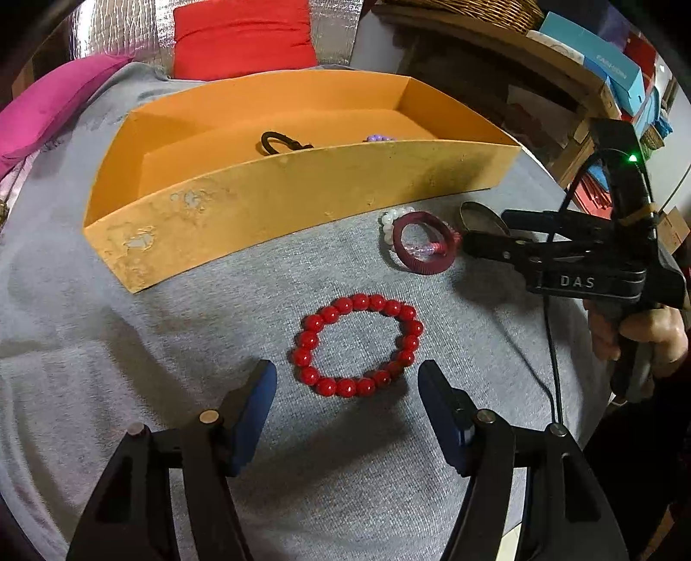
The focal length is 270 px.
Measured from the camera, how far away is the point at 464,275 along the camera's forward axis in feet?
0.570

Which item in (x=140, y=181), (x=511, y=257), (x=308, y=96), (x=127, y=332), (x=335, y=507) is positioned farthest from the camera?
(x=308, y=96)

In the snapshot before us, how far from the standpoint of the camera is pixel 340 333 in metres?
0.140

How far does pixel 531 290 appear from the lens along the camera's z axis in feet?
0.446

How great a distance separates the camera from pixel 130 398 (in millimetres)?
101

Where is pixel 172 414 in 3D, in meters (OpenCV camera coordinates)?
(-0.088, 0.060, 0.104)

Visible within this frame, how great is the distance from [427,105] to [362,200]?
247mm

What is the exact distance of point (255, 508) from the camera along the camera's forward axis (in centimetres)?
9.1

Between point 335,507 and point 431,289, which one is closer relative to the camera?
point 335,507

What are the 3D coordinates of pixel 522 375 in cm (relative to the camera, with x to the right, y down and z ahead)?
(11.9, 5.3, 14.3)

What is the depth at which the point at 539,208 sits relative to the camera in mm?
262

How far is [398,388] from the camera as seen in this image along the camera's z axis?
5.09 inches

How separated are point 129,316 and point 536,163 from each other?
64.3 centimetres

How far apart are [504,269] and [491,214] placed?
6.3 centimetres

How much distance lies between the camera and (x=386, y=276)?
0.529 feet

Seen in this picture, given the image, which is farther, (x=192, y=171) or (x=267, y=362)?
(x=192, y=171)

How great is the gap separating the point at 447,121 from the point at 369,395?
33.5 centimetres

